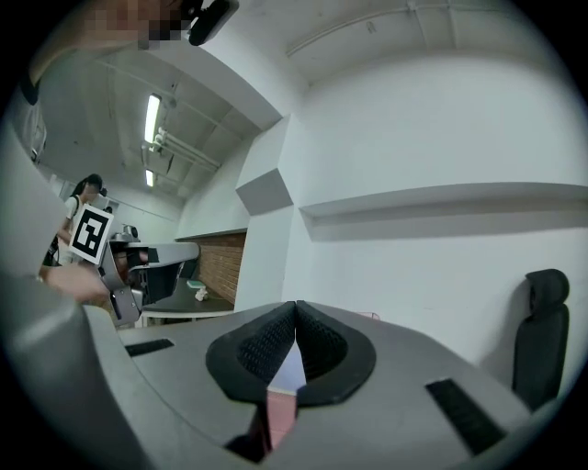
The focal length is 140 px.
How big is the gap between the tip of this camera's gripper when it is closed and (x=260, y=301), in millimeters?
676

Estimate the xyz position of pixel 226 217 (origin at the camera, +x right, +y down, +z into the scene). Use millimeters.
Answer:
(-741, -170, 1401)

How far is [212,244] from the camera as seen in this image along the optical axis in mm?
1814

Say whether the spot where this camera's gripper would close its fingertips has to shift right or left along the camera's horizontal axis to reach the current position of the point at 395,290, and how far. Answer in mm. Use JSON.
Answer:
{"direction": "right", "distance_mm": 430}

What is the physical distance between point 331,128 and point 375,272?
0.887m

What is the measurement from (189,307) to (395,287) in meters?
1.311

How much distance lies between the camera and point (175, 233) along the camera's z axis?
425.6 cm

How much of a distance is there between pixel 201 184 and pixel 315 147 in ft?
11.664

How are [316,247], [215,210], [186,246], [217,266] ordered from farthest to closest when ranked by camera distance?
[215,210] > [217,266] > [316,247] > [186,246]

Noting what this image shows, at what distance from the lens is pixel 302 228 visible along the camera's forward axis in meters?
0.754

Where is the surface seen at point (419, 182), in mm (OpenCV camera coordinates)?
(459, -188, 395)

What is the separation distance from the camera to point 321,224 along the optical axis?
2.655ft

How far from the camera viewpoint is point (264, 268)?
28.55 inches

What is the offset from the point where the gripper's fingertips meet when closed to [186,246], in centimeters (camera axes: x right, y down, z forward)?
(-15.4, -3.3, 6.9)

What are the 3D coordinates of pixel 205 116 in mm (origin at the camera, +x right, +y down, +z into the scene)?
(-1410, -1835, 1559)

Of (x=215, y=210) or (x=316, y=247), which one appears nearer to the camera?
(x=316, y=247)

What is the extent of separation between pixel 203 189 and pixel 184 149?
39.47 inches

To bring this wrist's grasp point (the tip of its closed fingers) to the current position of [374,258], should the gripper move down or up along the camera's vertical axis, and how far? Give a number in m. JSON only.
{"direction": "down", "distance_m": 0.064}

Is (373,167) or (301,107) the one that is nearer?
(373,167)

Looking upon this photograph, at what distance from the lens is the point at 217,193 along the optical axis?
6.227ft

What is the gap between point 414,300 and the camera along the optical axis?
426mm

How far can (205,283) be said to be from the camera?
5.492 ft

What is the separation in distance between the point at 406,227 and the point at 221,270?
168.4cm

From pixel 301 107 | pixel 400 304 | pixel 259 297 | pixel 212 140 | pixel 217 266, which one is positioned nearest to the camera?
pixel 400 304

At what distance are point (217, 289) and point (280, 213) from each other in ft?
4.278

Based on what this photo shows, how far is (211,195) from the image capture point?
2.070 metres

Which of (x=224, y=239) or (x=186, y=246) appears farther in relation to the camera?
(x=224, y=239)
